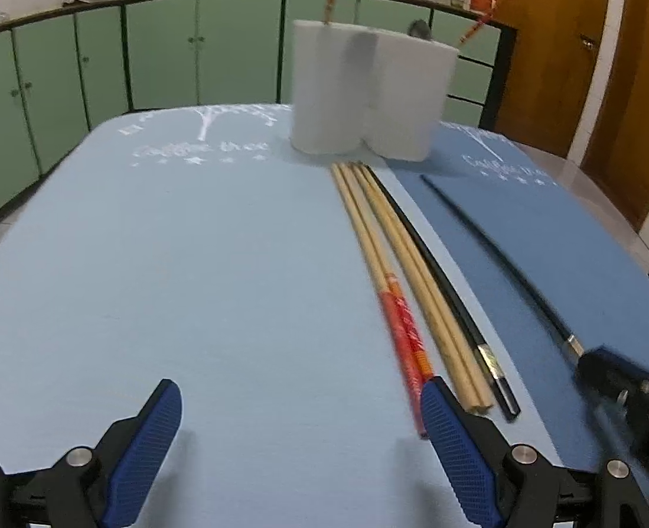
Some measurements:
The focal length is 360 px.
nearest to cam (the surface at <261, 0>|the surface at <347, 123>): the surface at <347, 123>
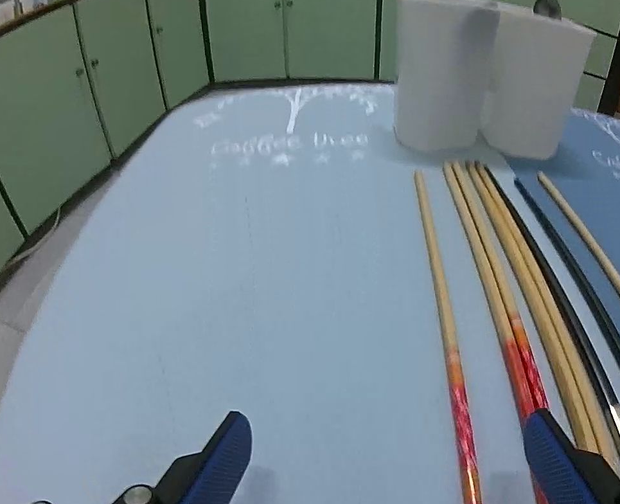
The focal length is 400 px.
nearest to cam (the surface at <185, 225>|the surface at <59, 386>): the surface at <59, 386>
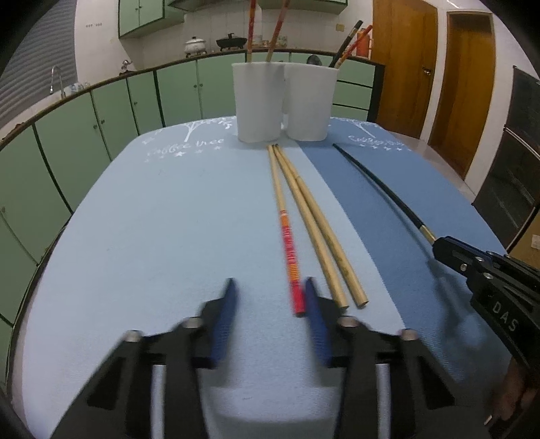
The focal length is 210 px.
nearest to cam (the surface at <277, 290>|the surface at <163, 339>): the surface at <163, 339>
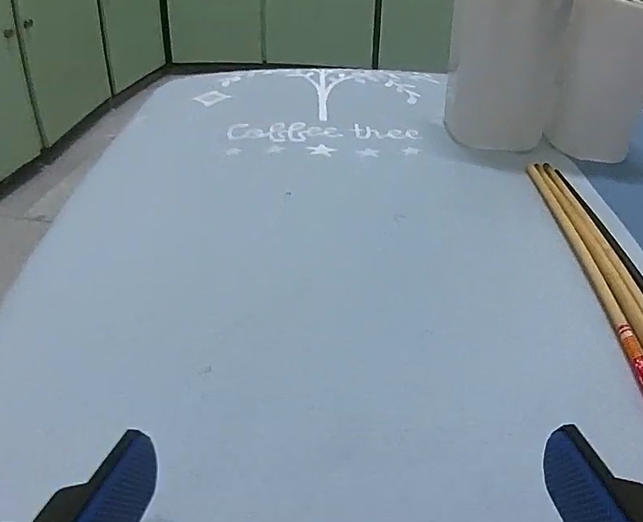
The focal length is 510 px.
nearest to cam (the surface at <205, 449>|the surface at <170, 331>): the surface at <205, 449>
